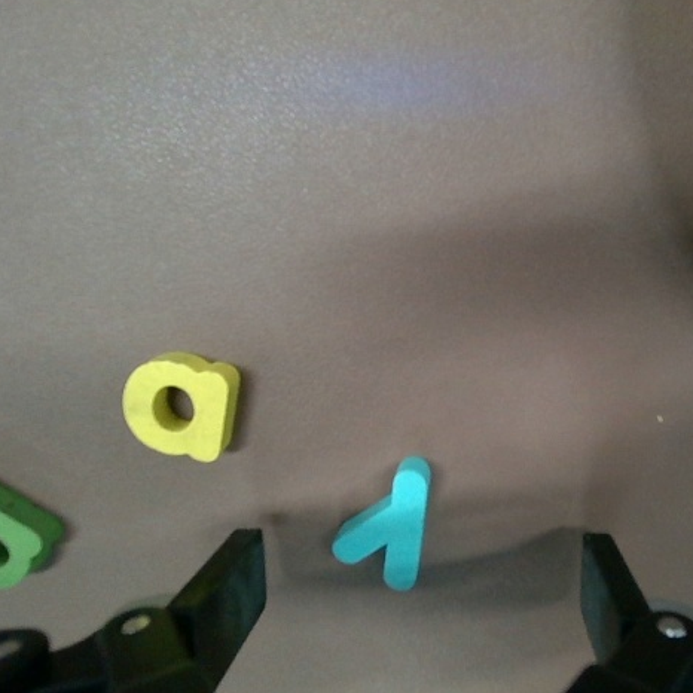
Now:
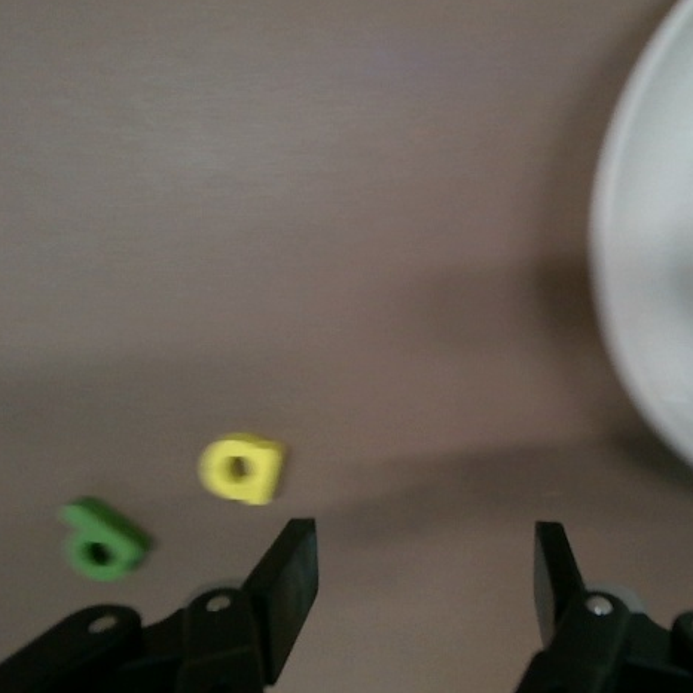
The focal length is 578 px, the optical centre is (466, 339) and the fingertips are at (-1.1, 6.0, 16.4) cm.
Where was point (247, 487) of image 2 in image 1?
[188, 435]
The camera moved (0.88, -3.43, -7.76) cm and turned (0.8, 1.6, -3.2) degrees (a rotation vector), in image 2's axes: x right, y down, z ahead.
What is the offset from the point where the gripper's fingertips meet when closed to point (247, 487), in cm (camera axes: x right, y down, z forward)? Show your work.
Same point in image 1: (188, 435)
Lens distortion: small
Without the rotation = (188, 435) rotated by (-0.8, -1.6, 3.2) degrees = (162, 428)
Disparity in x = 162 − 247 = -85 px
Pixels from centre = 162 − 466 = -304 px
Depth = (focal length × move right − pixels from centre × move ahead) / disparity = (578 × 0.88 − (-304) × (-7.76)) / (-85) = (508.64 − 2359.04) / (-85) = -1850.4 / (-85) = 21.8 cm
Right of the camera = (x − centre x) × depth / focal length = (247 − 466) × 21.8 / 578 = -8.3 cm
Down from the camera = (y − centre y) × depth / focal length = (487 − 339) × 21.8 / 578 = 5.6 cm
Offset = (right, down, depth) − fingertips = (-8.3, 5.6, 21.8) − (-1.1, 6.0, 16.4) = (-7.2, -0.4, 5.4) cm
If I closed now, would that point be between the fingertips? no
